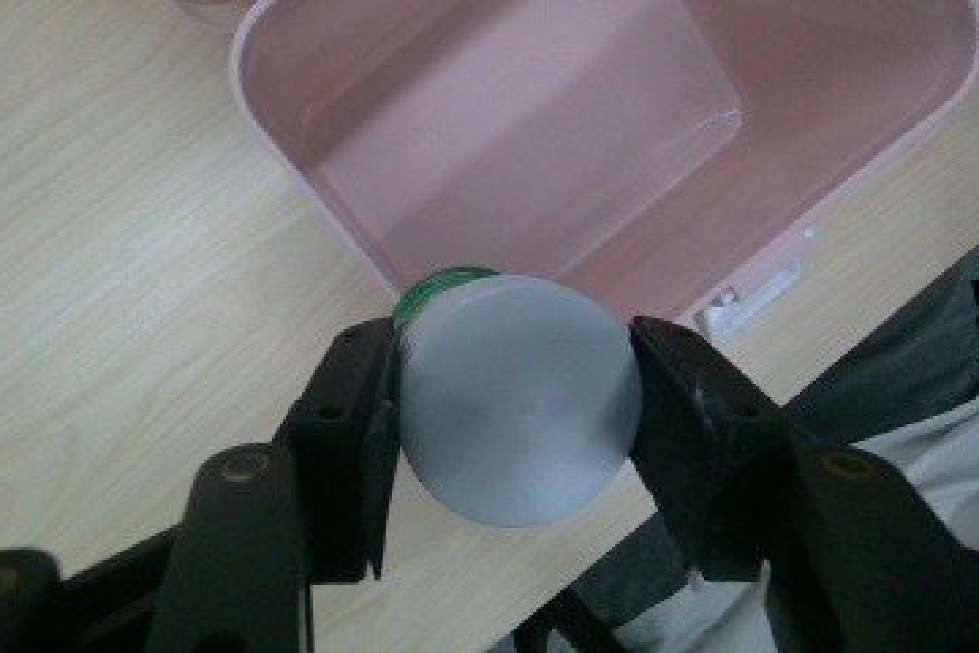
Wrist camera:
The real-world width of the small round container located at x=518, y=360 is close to 4 cm.
